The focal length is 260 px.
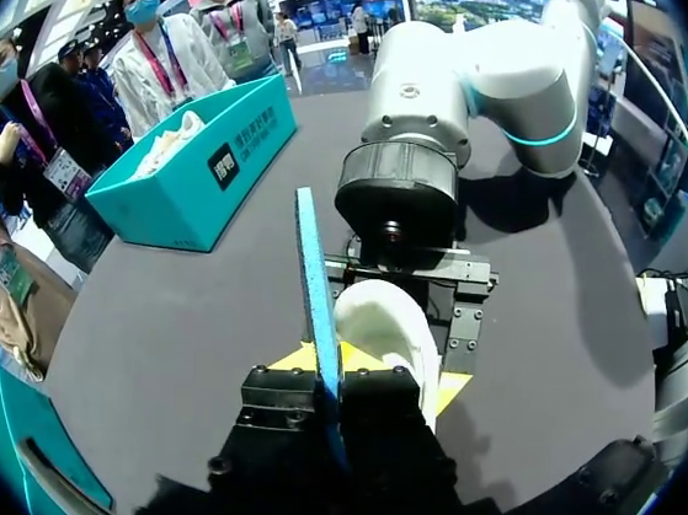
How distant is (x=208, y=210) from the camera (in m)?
0.321

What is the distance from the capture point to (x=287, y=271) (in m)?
0.293

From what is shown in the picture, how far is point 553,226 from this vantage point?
10.30 inches

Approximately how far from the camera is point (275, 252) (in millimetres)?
314

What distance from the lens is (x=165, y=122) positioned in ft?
1.486

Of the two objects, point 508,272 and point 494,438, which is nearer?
point 494,438

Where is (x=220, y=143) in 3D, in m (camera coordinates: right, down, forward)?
(-0.178, -0.164, 0.320)

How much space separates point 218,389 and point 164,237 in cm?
25.3

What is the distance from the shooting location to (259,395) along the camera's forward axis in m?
0.075

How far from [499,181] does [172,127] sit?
27.67 inches

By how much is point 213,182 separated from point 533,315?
1.388 ft

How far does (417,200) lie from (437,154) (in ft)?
0.089

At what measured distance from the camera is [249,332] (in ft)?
0.825

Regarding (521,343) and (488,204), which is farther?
(488,204)

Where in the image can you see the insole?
[315,288]

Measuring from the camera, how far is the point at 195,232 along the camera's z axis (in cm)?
30.5

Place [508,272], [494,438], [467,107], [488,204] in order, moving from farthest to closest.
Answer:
[488,204] > [508,272] > [467,107] > [494,438]

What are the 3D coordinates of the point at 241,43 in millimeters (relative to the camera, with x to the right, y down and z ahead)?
(-463, -964, 811)
